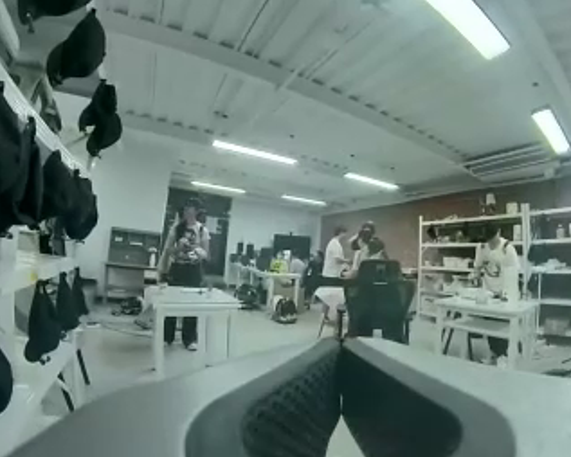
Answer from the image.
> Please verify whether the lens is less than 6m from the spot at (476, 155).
Yes.
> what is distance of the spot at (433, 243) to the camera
4.48m.
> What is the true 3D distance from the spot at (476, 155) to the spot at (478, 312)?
3.10m.
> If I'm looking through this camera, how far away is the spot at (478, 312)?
1.81m.
